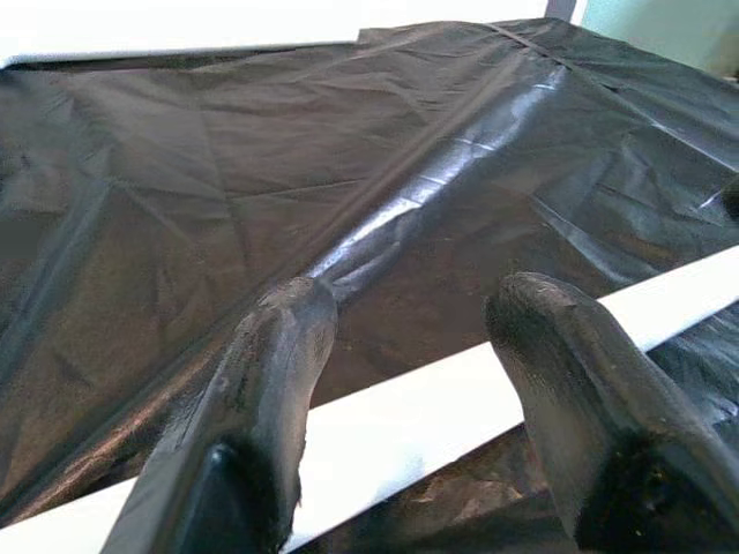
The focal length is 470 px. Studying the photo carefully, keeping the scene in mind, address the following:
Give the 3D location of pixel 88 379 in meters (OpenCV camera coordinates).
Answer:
(-0.110, 0.039, 0.181)

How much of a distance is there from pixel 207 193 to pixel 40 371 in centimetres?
14.2

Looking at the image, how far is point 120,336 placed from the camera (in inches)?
7.81

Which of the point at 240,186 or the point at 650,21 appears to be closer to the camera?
the point at 240,186

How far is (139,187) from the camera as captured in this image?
0.940 feet

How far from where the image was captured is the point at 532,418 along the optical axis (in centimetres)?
8.2

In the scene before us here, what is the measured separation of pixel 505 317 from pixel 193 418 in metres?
0.060

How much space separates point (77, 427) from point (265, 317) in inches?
5.21

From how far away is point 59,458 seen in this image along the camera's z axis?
0.155m

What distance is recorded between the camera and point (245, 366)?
0.216 ft

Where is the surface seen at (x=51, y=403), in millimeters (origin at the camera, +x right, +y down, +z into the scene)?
(-118, 46, 171)

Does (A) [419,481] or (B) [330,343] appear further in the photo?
(A) [419,481]

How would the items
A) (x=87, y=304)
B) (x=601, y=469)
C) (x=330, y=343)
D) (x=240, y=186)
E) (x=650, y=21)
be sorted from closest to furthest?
(x=601, y=469) < (x=330, y=343) < (x=87, y=304) < (x=240, y=186) < (x=650, y=21)

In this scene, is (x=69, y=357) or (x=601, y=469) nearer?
(x=601, y=469)

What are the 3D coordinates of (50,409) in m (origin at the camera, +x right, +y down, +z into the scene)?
(-0.117, 0.048, 0.169)

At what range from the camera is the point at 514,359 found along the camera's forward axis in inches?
3.52

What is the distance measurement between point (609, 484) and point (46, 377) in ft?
0.645

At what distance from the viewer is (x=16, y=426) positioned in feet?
0.536

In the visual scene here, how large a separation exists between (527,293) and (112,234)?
236 mm

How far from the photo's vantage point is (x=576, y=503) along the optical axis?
0.067 metres

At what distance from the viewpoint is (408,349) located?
20.0 centimetres

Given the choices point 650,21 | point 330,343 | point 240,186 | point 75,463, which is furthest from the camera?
point 650,21

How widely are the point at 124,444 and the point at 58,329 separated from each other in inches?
2.77
